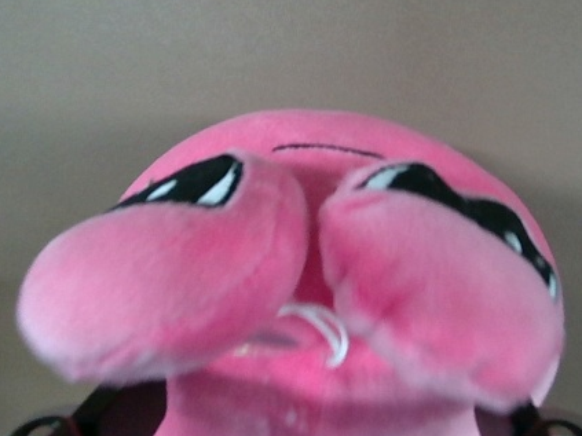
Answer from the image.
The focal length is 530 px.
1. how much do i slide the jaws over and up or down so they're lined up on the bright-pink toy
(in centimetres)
Right: 0.5 centimeters, up: 4.1 centimeters
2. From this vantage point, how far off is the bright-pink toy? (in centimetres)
11.0 centimeters
